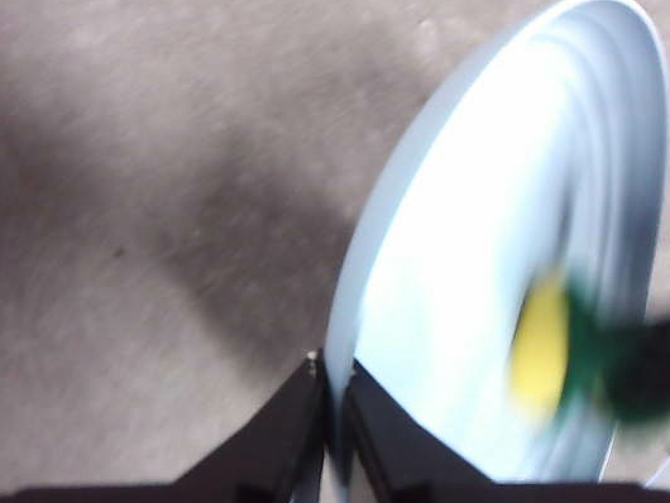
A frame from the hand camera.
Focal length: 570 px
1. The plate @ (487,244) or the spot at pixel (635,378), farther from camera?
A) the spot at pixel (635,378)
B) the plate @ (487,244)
A) the spot at pixel (635,378)
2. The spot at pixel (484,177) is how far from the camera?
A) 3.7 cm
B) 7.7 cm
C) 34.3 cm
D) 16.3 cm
D) 16.3 cm
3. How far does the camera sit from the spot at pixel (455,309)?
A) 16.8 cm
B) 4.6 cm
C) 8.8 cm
A) 16.8 cm
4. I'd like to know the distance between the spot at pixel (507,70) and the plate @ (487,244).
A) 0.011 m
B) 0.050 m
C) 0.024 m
B) 0.050 m
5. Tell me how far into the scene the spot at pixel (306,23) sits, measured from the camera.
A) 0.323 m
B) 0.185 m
A) 0.323 m
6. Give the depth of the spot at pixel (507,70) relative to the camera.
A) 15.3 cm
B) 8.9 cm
A) 15.3 cm
